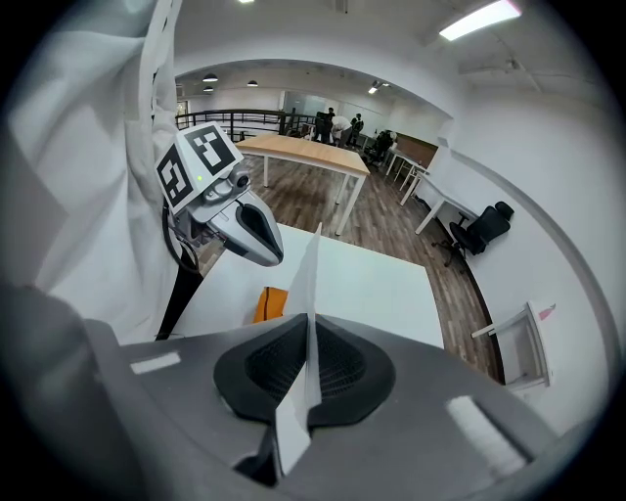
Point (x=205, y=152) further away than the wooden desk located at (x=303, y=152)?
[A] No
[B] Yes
[A]

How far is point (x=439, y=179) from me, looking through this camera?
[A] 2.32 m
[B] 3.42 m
[A]

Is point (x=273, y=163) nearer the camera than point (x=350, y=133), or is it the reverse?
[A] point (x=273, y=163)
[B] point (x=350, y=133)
[A]

